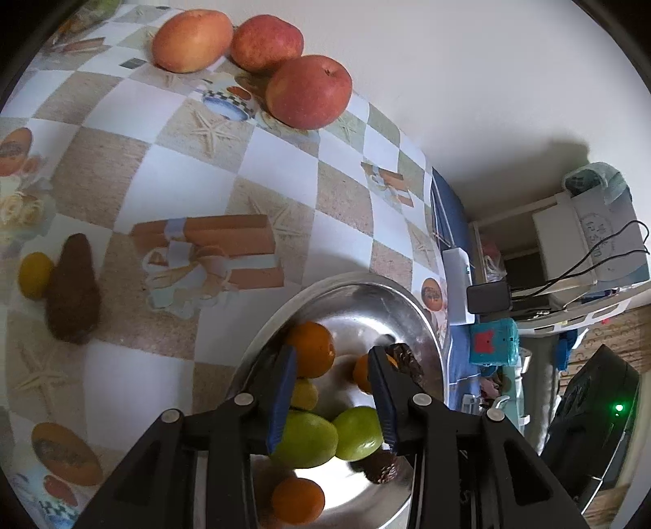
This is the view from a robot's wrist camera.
camera-to-spot at pixel <430, 198> distance: 357 mm
camera range to the spot at pixel <434, 267>: 298 mm
the spot at pixel <290, 485> distance from viewpoint: 121 mm
more distant of the spot at pixel <410, 213> / the spot at pixel <505, 242>: The spot at pixel <505, 242>
the spot at pixel <368, 115> depth: 282 mm
the spot at pixel <434, 206> camera distance: 369 mm
true distance the spot at pixel <290, 485> to the spot at pixel <368, 115>: 403 mm
